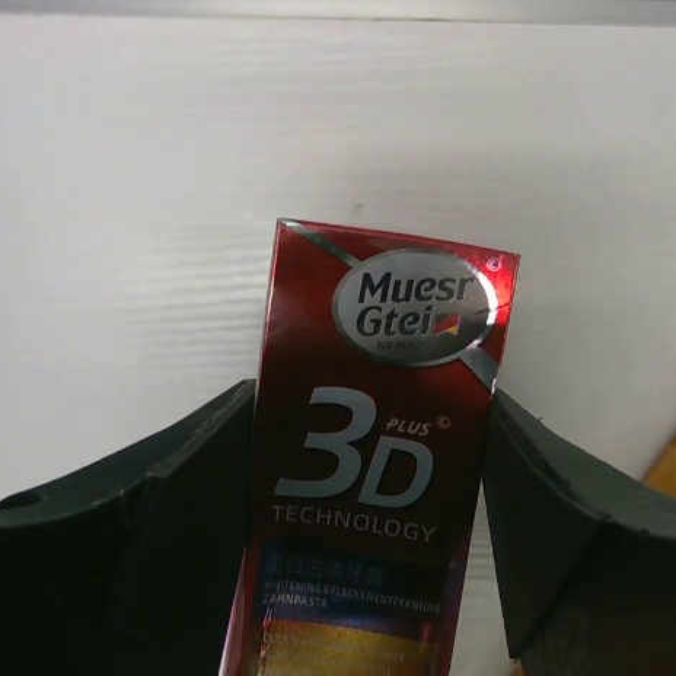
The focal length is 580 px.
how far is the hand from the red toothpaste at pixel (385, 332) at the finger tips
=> ~0.035 meters
